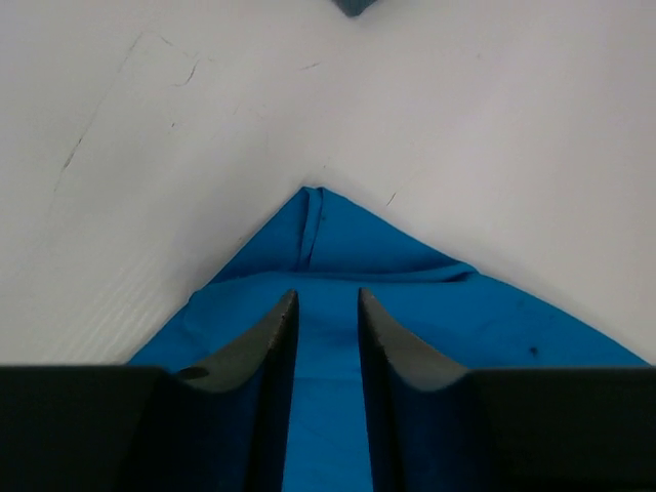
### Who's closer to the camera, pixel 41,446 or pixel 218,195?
Pretty sure it's pixel 41,446.

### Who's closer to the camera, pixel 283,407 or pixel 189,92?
Pretty sure it's pixel 283,407.

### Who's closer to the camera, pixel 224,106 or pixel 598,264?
Pretty sure it's pixel 224,106.

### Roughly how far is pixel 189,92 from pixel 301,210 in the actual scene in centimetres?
roughly 11.2cm

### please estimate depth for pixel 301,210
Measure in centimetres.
That's 28.1cm.

